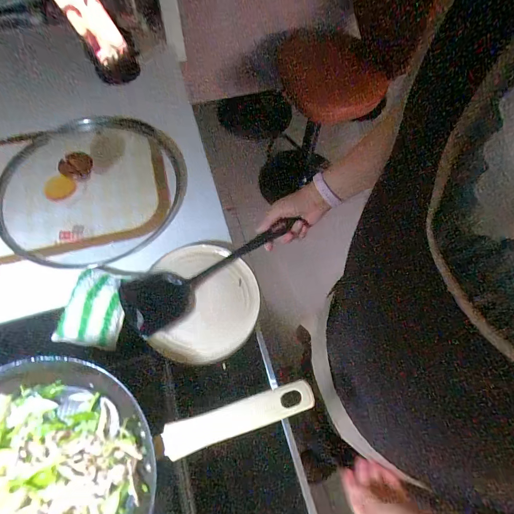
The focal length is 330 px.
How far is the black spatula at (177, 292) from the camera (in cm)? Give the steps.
Edges: (120, 288), (300, 219)
Actual size ≈ 32.0 cm
Size in pixels = √((300 − 120)² + (288 − 219)²) = 193 px
Depth = focal length × actual size ÷ size in pixels = 330 × 32.0 ÷ 193 = 54.7 cm
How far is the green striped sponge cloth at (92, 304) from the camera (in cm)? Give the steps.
Edges: (106, 272), (81, 346)
Actual size ≈ 12.1 cm
Size in pixels = √((106 − 81)² + (346 − 272)²) = 78 px
Depth = focal length × actual size ÷ size in pixels = 330 × 12.1 ÷ 78 = 51.2 cm
